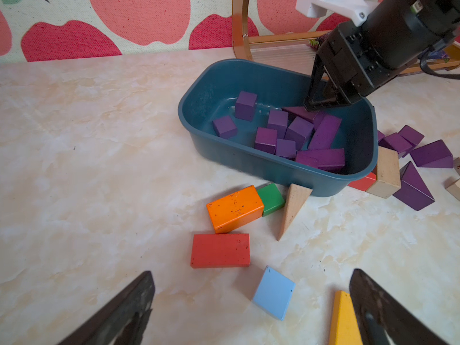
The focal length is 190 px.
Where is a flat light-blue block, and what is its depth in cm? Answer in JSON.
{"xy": [274, 293], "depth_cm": 17.0}
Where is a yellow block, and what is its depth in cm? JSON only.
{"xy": [343, 320], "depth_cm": 17.3}
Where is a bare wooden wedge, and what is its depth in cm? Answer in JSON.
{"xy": [292, 206], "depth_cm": 21.5}
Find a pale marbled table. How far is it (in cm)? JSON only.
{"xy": [81, 179], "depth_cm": 25.1}
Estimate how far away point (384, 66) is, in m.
0.168
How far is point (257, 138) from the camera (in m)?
0.265
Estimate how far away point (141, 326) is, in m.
0.085
